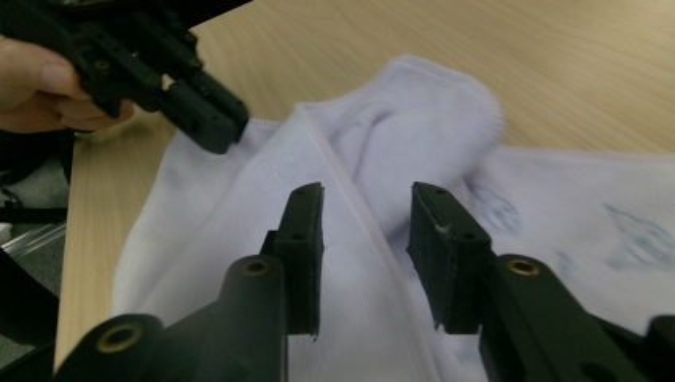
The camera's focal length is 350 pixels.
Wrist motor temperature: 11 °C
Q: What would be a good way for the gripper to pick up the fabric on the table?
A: Pinch it gently by an edge or a raised fold, then lift slowly so it doesn't snag.
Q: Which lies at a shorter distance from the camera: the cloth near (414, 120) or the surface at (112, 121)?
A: the cloth near (414, 120)
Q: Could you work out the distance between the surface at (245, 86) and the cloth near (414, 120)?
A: ~0.154 m
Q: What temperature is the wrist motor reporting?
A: The wrist motor is reporting 11 °C.
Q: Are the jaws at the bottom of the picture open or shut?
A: They are open, with a gap between them.
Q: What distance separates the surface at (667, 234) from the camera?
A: ~0.146 m
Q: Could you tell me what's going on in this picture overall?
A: A pale, whitish cloth with some blue printed designs is lying on a light wood-look table. Two black gripper jaws reach over it from the bottom of the view, and a hand is beside another black gripper-like device at the upper left.
